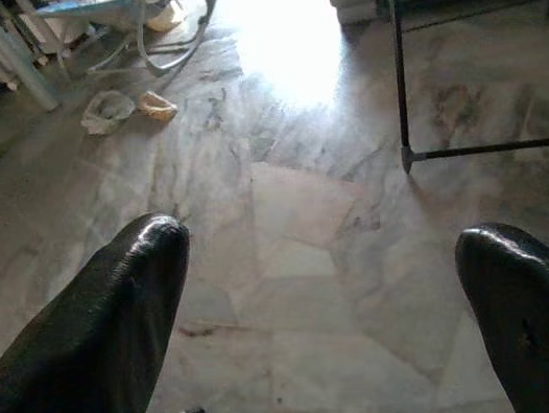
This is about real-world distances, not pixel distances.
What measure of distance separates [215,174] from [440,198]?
60.5 centimetres

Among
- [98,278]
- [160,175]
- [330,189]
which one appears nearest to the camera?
[98,278]

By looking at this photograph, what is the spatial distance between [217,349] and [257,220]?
1.067 ft

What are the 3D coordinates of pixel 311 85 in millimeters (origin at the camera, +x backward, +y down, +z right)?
(-1367, -391, 121)

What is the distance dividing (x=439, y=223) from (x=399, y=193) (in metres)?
0.124

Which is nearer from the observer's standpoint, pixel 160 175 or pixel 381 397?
pixel 381 397

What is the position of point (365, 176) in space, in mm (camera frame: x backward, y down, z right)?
(-1038, -75, 227)

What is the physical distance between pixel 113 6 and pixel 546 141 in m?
1.392

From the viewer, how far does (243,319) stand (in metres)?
0.873

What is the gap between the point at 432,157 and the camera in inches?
38.27

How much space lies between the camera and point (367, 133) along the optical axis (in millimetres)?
1143

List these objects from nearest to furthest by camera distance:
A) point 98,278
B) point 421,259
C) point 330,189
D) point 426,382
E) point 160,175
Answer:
point 98,278 → point 426,382 → point 421,259 → point 330,189 → point 160,175

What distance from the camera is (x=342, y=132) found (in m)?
1.174

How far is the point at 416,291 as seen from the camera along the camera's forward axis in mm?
808

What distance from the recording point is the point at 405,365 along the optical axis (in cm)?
72.7

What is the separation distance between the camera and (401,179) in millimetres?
1001

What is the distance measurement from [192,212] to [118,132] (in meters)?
0.560

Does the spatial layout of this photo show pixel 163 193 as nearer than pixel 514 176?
No

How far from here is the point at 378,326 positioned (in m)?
0.785

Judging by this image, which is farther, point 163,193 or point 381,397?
point 163,193

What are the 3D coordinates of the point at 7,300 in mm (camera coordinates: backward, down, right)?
(-1086, 234, -663)

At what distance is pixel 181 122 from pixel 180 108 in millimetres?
89

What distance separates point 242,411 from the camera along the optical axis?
0.756 metres
